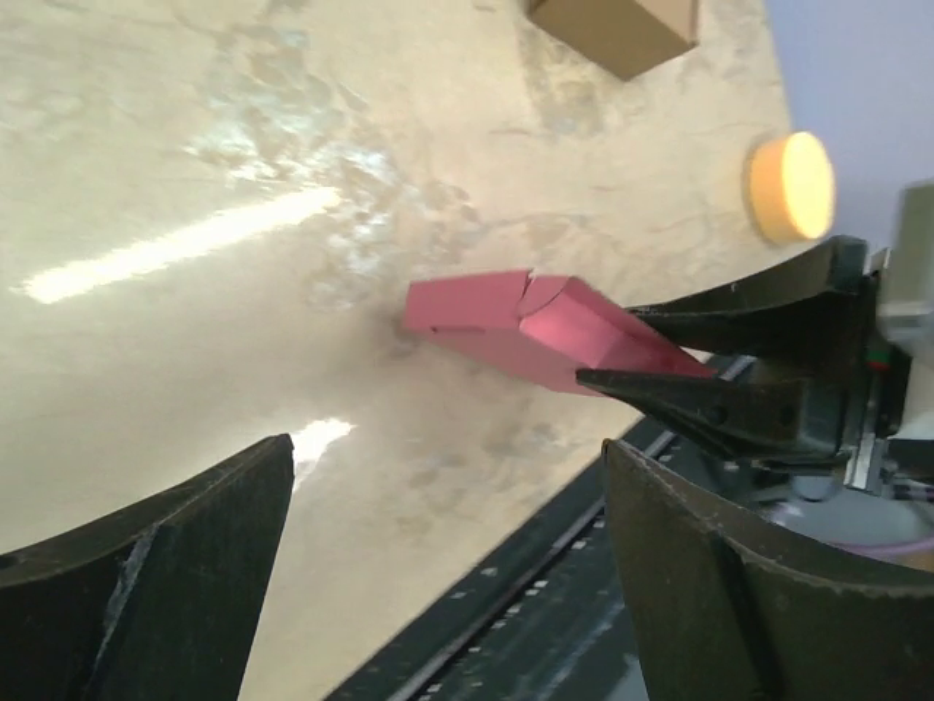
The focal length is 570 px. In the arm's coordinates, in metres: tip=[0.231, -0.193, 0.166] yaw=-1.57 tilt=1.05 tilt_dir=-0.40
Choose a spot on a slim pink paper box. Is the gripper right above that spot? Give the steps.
Slim pink paper box: at (543, 327)
Going straight down, the gripper lands at: (272, 427)
Error right in the image ≈ 0.075 m
Error up in the image ≈ 0.043 m
Image right, in the arm's axes = (cos(yaw), sin(yaw)) = (cos(-1.57), sin(-1.57)) = (0.001, -1.000)
Image up, in the arm's axes = (-sin(yaw), cos(yaw)) = (1.000, 0.001)
Move = error right * image right + error up * image up = 0.075 * (0.001, -1.000) + 0.043 * (1.000, 0.001) = (0.043, -0.075) m
Target = tip + move = (0.231, -0.193) + (0.043, -0.075) = (0.274, -0.268) m
Distance to move = sqrt(0.043^2 + (-0.075)^2) = 0.086 m
Lined up (within 0.02 m)? 0.086 >= 0.02, so no
